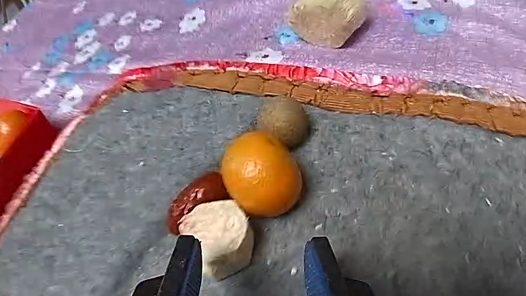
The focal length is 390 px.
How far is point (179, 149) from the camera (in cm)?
19.7
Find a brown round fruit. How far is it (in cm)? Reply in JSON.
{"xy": [281, 117], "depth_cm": 16.6}
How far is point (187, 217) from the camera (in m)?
0.152
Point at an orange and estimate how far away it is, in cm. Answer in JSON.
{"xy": [260, 171], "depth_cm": 14.3}
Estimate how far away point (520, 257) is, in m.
0.118
